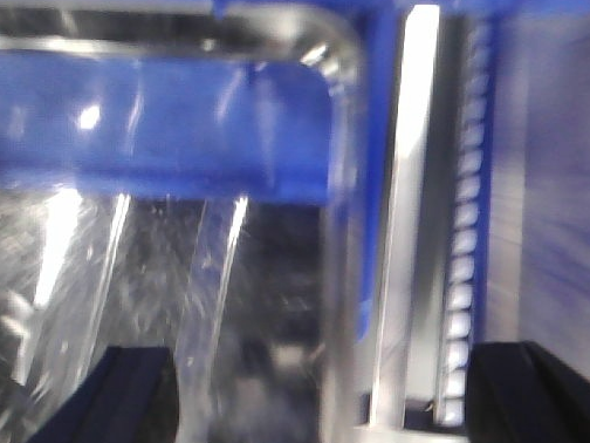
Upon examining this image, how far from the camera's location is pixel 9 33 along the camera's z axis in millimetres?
261

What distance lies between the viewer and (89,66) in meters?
0.27

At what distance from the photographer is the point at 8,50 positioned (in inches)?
10.54

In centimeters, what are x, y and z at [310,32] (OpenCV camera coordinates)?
(0.7, -7.8, 24.1)

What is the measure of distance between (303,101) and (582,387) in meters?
0.21

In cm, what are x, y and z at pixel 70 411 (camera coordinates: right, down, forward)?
(-3.7, 3.2, 9.8)

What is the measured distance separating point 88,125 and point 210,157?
6.8 centimetres

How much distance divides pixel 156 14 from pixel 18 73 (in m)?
0.08

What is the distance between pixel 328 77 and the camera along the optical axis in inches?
10.21

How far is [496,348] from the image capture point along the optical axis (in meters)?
0.11

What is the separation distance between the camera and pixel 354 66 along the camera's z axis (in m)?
0.25

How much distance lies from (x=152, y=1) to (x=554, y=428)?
220 millimetres

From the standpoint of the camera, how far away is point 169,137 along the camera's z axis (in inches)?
12.82

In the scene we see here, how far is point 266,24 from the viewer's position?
24.2 cm

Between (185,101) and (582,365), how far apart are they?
0.713 feet

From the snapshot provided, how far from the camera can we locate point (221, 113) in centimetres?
30.4

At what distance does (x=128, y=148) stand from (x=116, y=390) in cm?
24.3

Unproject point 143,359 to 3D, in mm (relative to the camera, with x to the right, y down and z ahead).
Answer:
(-29, 26, 112)
